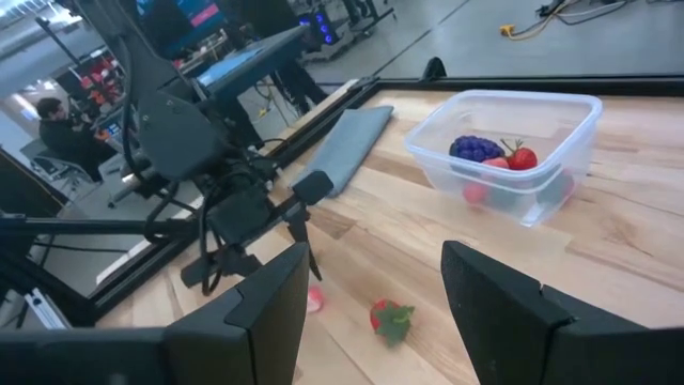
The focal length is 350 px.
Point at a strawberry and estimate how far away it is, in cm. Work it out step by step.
Pixel: (390, 316)
Endpoints: (369, 317), (408, 329)
Apparent span = sqrt((408 - 369)**2 + (329 - 317)**2) = 41 px
Physical span ~ 3.7 cm
Distance from the camera = focal length * physical span / apparent span = 350 * 3.7 / 41 = 31.6 cm
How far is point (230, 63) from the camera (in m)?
1.192
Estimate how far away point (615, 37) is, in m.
2.129
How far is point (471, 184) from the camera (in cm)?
36.8
